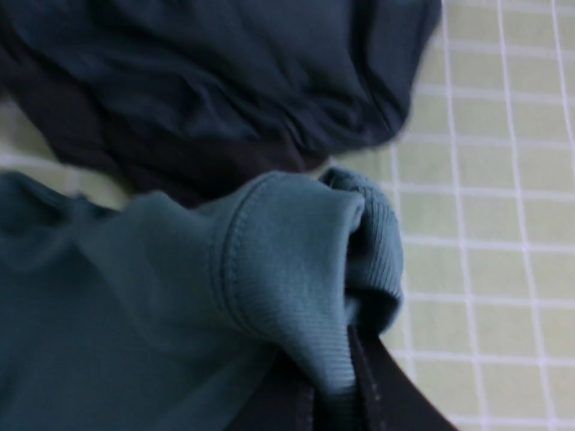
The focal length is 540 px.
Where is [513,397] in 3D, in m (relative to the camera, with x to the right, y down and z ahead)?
(0.164, 0.133, 0.387)

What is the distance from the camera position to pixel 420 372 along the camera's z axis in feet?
1.30

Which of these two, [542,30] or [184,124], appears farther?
[542,30]

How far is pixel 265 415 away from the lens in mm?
80

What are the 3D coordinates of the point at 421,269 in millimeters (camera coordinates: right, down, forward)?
(105, 42, 421)

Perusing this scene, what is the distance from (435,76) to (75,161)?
1.018 feet

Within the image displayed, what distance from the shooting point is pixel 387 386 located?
0.285 ft

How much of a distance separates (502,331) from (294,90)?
0.24 m

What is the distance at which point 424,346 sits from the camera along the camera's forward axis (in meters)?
0.40

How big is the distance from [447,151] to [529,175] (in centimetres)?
7.0

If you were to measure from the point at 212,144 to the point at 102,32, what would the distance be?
0.342ft

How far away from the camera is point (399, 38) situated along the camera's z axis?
376 mm

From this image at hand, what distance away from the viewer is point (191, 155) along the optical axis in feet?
1.32

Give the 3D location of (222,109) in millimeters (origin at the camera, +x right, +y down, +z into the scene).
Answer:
(-44, -71, 370)

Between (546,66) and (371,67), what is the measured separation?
0.685 ft

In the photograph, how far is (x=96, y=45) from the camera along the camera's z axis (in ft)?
1.25

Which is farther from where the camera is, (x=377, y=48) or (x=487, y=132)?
(x=487, y=132)

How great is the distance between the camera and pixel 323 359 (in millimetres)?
91

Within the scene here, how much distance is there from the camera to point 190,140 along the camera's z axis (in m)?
0.39

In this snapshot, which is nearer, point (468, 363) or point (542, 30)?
point (468, 363)
